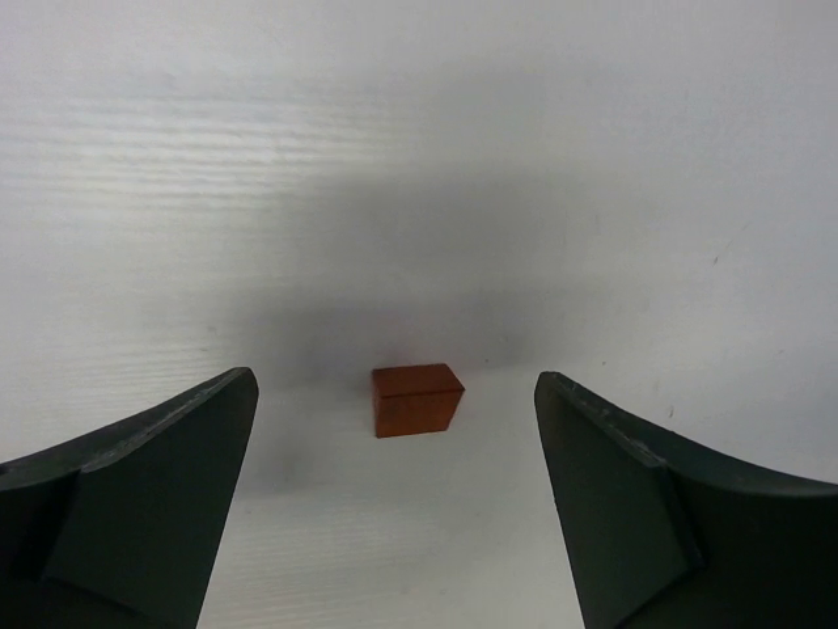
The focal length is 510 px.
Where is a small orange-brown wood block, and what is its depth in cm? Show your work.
Location: (414, 399)
Endpoints: (375, 403), (461, 396)
Apparent span = √((461 - 375)² + (403 - 396)²) = 86 px
True span ≈ 3.1 cm
Depth = focal length × true span / apparent span = 510 × 3.1 / 86 = 18.4 cm
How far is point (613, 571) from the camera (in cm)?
9.5
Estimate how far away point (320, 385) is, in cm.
19.0
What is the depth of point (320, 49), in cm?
16.4
